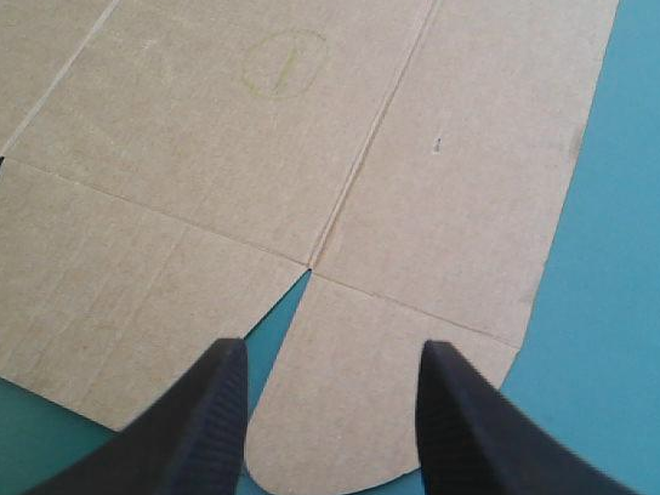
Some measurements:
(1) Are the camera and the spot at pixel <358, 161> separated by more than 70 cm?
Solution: Nope
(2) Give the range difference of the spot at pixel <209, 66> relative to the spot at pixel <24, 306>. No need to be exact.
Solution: Roughly 5 cm
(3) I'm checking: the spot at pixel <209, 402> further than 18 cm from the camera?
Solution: Nope
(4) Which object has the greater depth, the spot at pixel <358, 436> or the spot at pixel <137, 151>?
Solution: The spot at pixel <137, 151>
